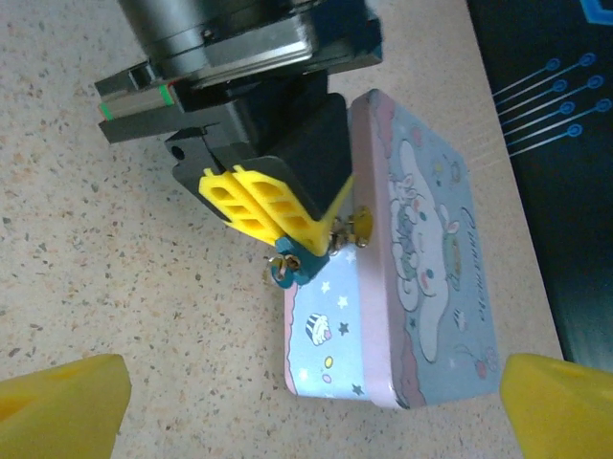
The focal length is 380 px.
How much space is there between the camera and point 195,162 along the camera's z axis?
141 millimetres

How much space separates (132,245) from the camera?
194 millimetres

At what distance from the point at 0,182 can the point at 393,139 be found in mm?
201

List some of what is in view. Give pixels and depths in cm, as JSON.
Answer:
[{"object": "cartoon tin", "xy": [421, 259], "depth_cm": 21.7}, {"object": "dark padlock", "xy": [291, 262], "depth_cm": 17.1}]

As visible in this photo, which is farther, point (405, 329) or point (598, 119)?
point (598, 119)

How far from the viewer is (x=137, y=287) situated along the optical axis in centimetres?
19.0

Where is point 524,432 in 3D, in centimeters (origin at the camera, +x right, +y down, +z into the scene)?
(5.0, 4.6, 8.5)

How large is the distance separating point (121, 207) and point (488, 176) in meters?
0.47

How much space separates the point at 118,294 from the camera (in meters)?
0.18

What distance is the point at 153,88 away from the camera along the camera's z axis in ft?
0.40

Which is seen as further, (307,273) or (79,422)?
(307,273)

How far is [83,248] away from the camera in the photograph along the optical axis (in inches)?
7.06

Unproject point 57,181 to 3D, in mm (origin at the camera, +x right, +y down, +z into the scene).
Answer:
(-121, -25, 180)

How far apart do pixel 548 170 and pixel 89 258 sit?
1.999 feet

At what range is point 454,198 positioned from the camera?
26.7cm

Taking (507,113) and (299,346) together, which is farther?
(507,113)

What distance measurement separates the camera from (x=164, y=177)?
0.21m

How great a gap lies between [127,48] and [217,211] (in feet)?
0.44
